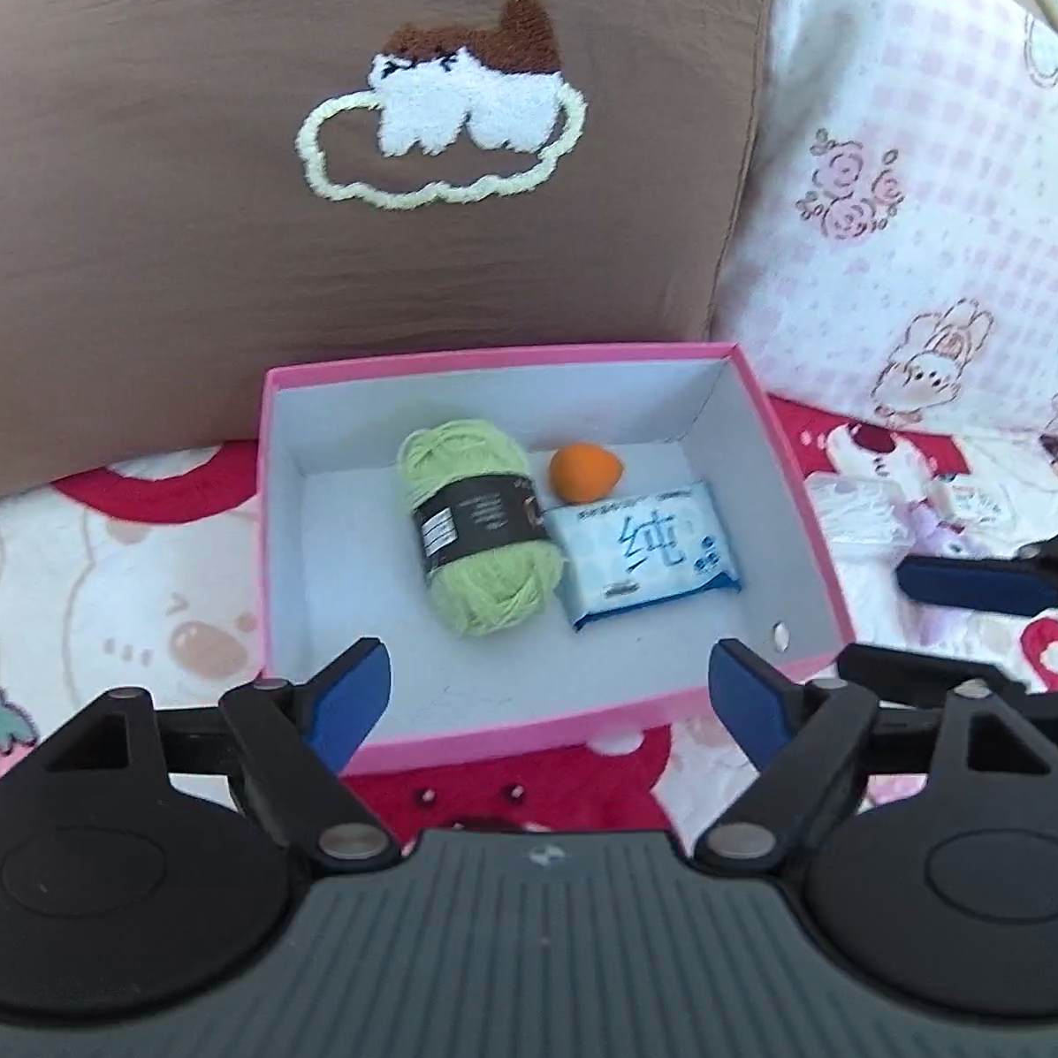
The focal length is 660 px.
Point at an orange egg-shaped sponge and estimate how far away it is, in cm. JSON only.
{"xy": [583, 472], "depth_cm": 42.8}
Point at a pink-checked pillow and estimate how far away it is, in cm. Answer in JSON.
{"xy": [978, 243], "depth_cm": 39.8}
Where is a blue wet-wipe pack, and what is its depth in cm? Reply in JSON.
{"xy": [639, 564], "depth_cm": 41.3}
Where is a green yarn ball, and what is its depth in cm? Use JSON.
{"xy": [479, 529], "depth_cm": 35.2}
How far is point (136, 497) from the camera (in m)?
0.400
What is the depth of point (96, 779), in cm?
6.0
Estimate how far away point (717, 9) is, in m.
0.290
